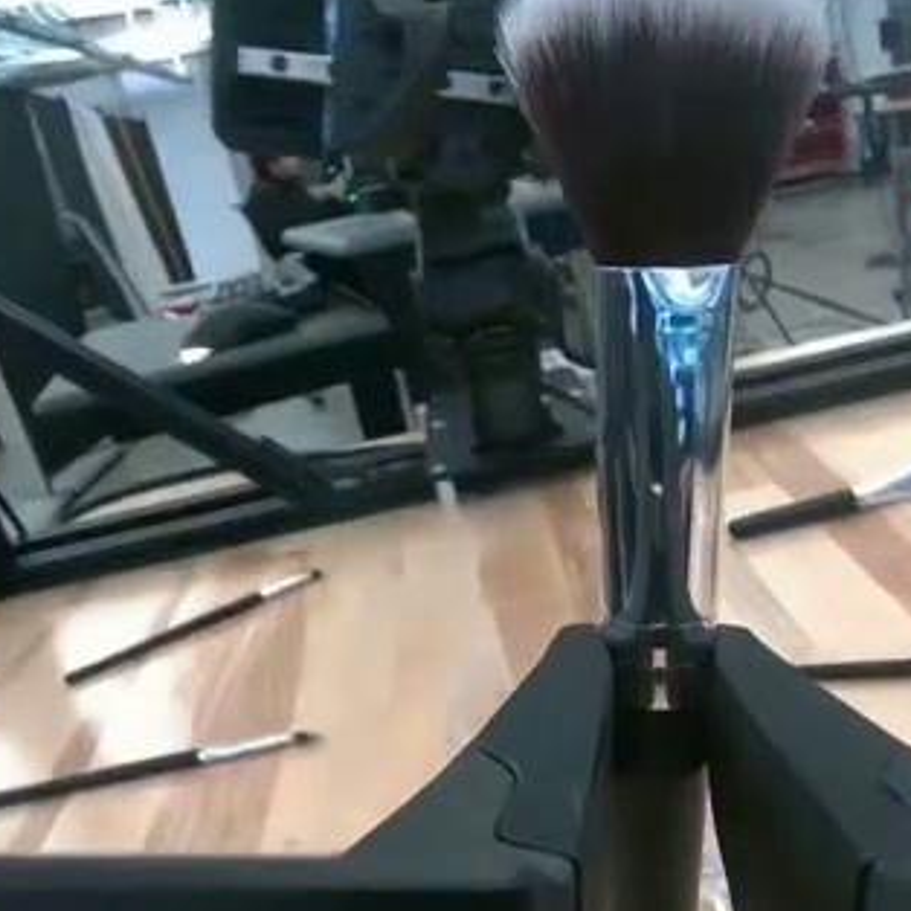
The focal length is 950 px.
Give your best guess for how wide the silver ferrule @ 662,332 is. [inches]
0.5 in
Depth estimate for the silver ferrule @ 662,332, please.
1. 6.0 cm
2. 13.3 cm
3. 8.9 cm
3.
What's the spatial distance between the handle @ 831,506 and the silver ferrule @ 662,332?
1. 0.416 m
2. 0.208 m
1.
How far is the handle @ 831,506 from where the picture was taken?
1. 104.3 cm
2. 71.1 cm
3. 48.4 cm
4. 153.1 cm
3.
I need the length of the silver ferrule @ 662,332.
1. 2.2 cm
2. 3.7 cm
2.
